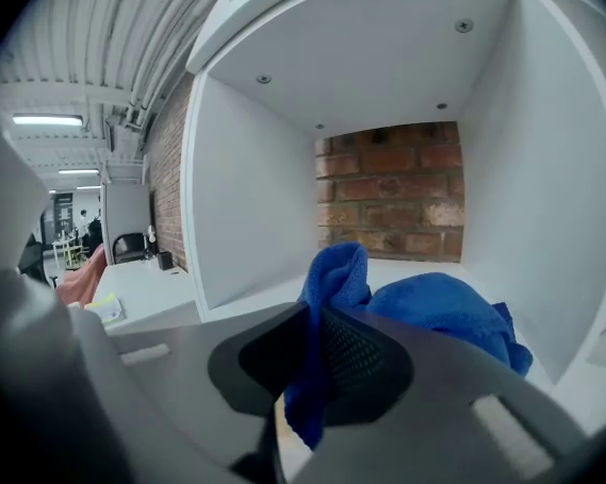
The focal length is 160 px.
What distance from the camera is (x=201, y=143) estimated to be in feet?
0.382

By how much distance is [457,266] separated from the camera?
182 millimetres

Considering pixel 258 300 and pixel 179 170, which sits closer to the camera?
pixel 258 300

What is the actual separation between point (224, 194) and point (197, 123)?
7.1 cm

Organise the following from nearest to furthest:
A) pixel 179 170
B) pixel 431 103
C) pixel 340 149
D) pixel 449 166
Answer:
pixel 431 103 → pixel 449 166 → pixel 340 149 → pixel 179 170

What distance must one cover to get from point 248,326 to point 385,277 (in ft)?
0.618

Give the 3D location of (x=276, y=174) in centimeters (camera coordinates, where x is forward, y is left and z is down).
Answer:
(20.5, 3.7, -9.0)

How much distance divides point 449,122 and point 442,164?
0.093m

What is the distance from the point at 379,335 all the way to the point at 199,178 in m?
0.171

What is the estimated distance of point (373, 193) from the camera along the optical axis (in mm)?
318

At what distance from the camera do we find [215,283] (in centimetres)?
14.5

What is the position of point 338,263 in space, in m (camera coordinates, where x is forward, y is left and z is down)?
(0.119, -0.027, 0.016)

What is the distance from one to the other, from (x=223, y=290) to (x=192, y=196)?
95mm

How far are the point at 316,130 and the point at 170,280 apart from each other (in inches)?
45.00

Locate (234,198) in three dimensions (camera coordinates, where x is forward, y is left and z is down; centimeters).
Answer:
(15.7, 7.1, -4.4)

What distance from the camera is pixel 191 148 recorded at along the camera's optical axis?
113 millimetres

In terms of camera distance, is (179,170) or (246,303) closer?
(246,303)

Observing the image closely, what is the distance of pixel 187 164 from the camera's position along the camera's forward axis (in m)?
0.118

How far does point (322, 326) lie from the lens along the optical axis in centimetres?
10.2

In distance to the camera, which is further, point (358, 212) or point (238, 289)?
point (358, 212)

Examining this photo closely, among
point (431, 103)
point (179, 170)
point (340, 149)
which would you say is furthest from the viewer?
point (179, 170)

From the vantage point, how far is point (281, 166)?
21.1 cm

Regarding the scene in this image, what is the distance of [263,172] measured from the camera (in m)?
0.185
